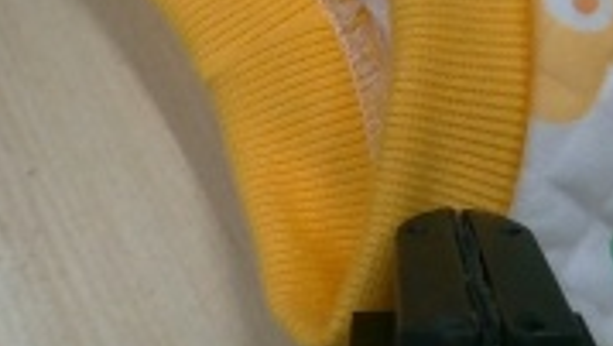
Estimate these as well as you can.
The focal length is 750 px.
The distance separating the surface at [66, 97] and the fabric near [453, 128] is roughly 0.084 meters.
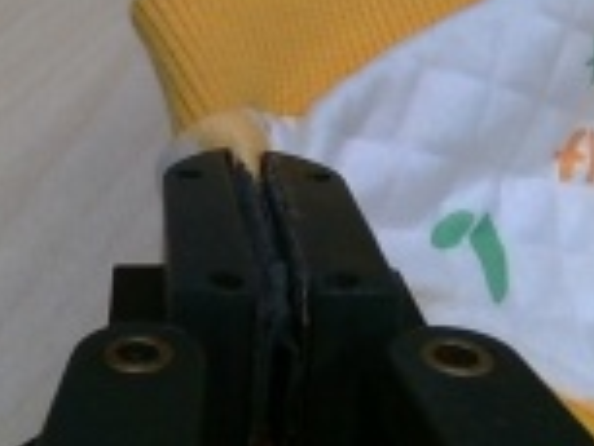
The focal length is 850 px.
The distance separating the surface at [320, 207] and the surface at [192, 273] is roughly 0.020 meters.
